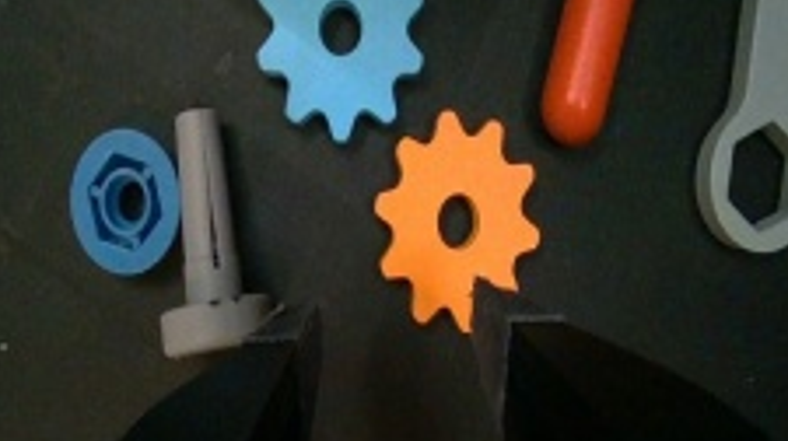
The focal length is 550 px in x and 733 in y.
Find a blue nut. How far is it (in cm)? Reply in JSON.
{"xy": [124, 197], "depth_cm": 17.9}
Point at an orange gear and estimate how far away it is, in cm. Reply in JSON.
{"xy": [457, 162], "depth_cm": 17.9}
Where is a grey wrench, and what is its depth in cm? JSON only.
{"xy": [775, 50], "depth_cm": 17.8}
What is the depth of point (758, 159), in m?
0.19
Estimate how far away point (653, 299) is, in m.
0.19
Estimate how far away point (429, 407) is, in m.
0.19
